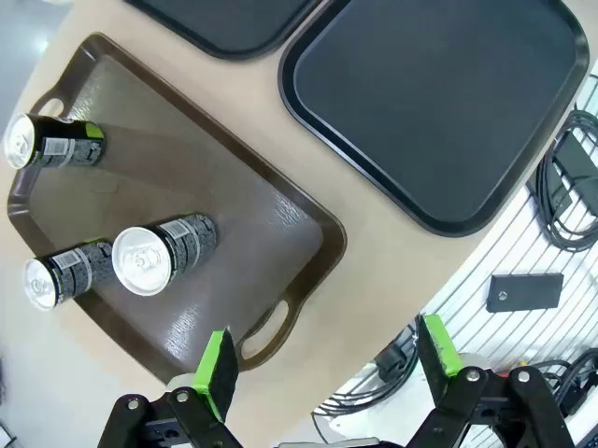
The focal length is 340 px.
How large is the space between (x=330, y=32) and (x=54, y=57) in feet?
1.19

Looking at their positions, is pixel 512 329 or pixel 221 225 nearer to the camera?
pixel 221 225

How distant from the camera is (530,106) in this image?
0.29m

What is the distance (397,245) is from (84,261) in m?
0.32

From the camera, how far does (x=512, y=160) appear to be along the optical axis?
1.006 feet

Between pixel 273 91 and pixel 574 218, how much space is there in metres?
0.52

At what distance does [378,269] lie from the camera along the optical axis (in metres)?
0.34

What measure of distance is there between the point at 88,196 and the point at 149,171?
9.5cm

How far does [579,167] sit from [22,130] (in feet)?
2.46

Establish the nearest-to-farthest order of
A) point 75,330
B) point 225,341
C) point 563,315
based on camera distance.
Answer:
point 225,341 < point 75,330 < point 563,315

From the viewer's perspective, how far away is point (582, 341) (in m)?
0.48

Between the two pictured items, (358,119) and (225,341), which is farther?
(358,119)

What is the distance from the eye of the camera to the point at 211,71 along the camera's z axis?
319 mm

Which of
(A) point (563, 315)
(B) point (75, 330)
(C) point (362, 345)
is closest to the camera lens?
(C) point (362, 345)

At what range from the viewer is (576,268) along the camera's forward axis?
460 mm

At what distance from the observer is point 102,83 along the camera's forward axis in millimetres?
328

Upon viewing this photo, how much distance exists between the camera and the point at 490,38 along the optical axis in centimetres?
28.3

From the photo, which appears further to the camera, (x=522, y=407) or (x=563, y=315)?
(x=563, y=315)

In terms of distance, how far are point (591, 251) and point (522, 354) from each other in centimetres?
23.1

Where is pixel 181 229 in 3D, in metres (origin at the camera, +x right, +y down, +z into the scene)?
(-0.095, 0.000, 0.264)

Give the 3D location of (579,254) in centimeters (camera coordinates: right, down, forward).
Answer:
(50.2, 4.6, 45.5)

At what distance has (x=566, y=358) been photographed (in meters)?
0.49

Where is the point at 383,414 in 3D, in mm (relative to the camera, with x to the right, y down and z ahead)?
(134, 294, 468)
